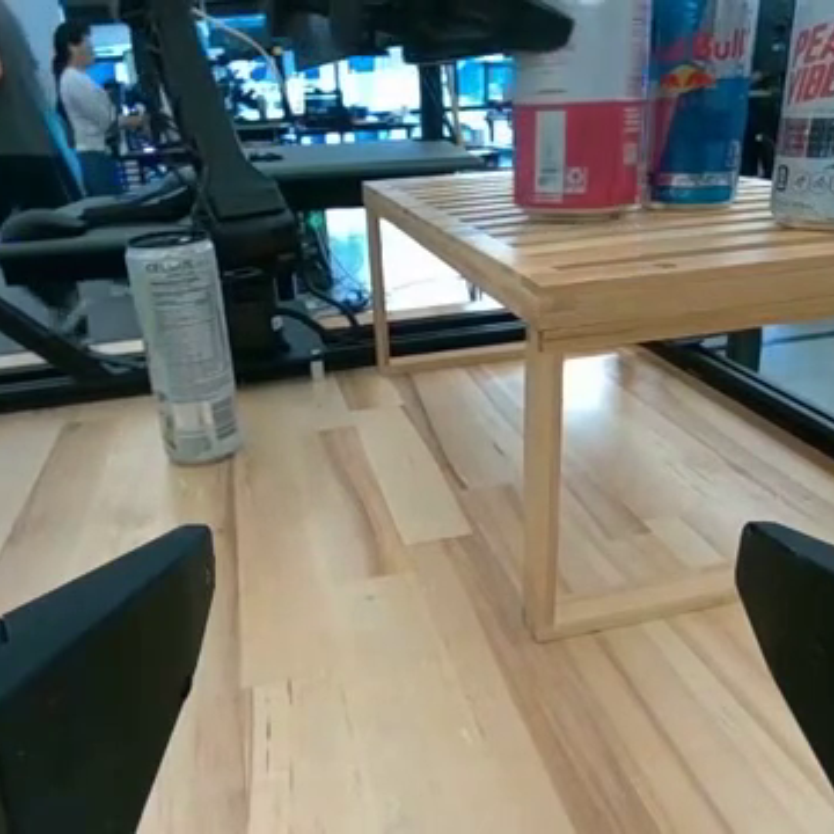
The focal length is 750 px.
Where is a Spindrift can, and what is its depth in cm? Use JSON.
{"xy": [170, 255], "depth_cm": 47.7}
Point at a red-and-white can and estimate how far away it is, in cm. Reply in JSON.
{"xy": [582, 82], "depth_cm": 35.9}
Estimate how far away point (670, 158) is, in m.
0.402
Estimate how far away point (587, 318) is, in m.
0.286
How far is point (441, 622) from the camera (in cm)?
36.4
